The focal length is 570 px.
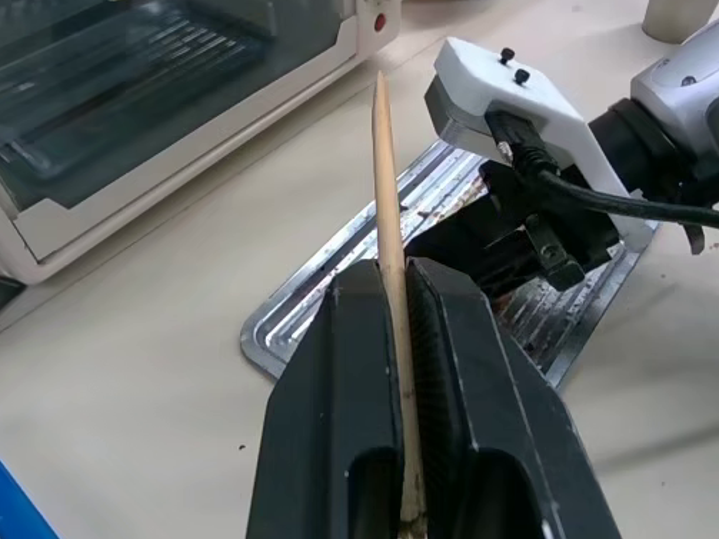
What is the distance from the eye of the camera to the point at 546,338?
278 mm

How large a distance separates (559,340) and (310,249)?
138 mm

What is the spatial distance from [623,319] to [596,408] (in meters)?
0.055

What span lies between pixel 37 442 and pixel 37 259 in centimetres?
9.6

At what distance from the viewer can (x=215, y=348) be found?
0.277 meters

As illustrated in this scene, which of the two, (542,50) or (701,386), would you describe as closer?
(701,386)

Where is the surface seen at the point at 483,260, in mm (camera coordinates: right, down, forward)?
(54, -4, 249)

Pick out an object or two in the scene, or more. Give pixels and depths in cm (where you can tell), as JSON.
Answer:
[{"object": "wooden skewer", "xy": [383, 205], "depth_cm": 11.8}, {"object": "toaster oven", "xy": [113, 57]}]

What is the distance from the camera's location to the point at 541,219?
0.230m

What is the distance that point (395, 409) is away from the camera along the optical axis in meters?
0.063

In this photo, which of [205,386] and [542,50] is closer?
[205,386]

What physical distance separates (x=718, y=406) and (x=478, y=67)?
0.594 ft

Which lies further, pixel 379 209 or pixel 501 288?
pixel 501 288

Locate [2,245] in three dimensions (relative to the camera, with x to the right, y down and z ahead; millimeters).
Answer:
(-177, -12, 276)

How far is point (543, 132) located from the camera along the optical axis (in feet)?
0.657

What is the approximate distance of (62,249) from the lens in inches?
11.81

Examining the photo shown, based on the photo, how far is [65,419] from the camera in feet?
0.839

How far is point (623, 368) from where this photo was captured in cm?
26.2
